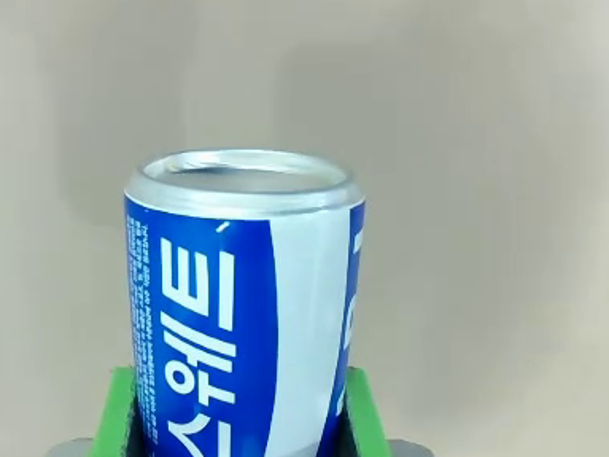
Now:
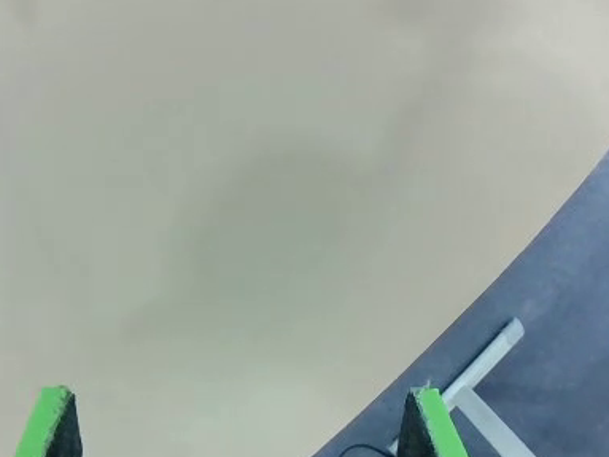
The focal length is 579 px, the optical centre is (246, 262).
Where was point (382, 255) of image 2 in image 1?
out of view
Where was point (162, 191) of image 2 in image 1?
out of view
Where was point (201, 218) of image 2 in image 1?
out of view
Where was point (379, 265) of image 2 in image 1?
out of view
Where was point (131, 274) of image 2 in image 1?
out of view
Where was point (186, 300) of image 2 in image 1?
out of view
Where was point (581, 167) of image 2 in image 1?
out of view
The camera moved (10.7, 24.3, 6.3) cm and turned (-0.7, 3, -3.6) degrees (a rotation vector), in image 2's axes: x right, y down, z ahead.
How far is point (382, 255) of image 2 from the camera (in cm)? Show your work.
Match in image 1: out of view, so can't triangulate
Estimated depth ≈ 33.7 cm
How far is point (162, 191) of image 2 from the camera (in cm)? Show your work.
Match in image 1: out of view, so can't triangulate
Estimated depth ≈ 30.0 cm
